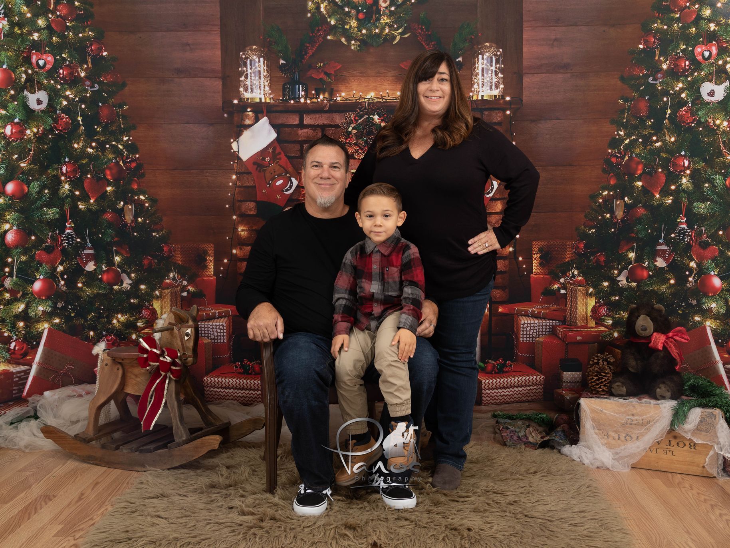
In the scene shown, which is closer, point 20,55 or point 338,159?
point 338,159

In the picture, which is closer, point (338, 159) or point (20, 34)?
point (338, 159)

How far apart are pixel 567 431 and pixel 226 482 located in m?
1.53

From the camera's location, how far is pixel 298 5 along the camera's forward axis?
3.03 metres

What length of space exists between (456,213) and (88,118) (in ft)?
7.34

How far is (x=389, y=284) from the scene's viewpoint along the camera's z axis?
1975 millimetres

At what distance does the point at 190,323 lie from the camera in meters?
2.35

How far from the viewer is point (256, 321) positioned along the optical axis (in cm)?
195

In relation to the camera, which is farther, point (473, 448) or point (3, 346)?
point (3, 346)

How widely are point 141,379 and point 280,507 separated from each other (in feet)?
2.93

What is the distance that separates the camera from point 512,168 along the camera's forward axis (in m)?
2.04

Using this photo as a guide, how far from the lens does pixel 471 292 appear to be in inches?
81.0

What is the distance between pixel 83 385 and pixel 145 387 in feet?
2.86

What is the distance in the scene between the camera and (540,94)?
10.1 ft

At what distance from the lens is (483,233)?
2.03 m

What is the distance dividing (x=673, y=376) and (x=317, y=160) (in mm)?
1830

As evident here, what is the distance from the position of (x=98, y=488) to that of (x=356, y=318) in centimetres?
121

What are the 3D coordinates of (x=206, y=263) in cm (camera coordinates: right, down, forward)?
(-93, -6, 316)

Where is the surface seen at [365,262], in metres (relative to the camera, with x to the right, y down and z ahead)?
(0.00, -0.04, 2.01)

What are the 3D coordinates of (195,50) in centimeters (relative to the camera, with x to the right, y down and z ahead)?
(-97, -127, 308)

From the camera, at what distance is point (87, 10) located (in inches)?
119
